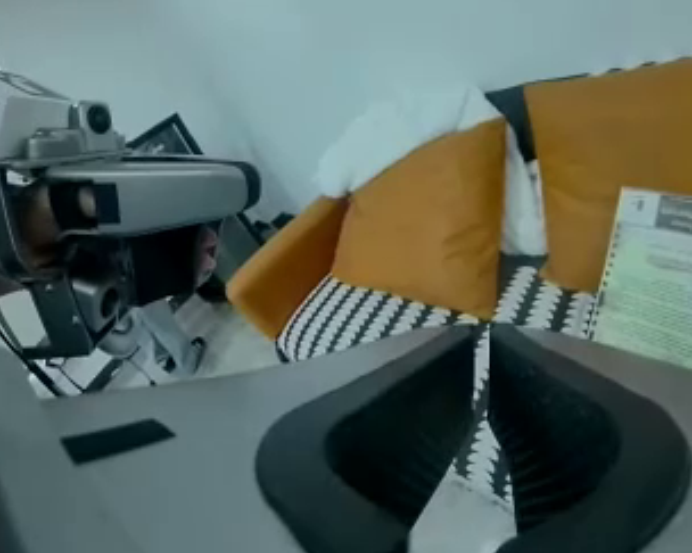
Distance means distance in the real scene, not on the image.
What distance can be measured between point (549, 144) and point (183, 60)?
2498mm

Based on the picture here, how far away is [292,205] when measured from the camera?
2267 mm

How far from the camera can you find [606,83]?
0.362m

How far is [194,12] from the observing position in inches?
59.65

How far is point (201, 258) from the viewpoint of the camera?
0.747 feet

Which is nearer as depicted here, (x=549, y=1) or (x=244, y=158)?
(x=549, y=1)

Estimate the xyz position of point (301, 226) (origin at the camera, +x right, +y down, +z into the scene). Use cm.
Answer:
(-12.6, -13.6, 101.2)

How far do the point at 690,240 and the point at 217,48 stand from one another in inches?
79.69

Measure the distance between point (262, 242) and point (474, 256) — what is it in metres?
1.665

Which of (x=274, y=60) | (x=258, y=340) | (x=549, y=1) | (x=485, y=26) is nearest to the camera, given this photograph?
(x=549, y=1)

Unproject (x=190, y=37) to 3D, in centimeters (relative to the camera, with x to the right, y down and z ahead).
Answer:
(-102.3, -127.2, 176.8)

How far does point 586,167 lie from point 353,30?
77.2cm

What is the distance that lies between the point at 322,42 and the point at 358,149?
431 millimetres

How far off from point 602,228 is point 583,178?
0.285 feet

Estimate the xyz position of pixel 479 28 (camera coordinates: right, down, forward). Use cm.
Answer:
(25.3, -51.9, 56.3)

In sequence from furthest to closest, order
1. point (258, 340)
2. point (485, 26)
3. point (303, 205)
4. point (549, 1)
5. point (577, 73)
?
point (303, 205) → point (258, 340) → point (485, 26) → point (577, 73) → point (549, 1)

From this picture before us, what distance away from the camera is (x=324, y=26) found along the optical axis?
0.908 metres

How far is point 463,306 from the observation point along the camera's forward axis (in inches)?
24.49

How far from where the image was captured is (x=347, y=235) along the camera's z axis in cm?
92.4

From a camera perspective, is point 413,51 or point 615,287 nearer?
point 615,287

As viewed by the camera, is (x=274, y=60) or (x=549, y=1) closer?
(x=549, y=1)

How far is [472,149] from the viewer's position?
617 millimetres

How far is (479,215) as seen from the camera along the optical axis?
24.02 inches
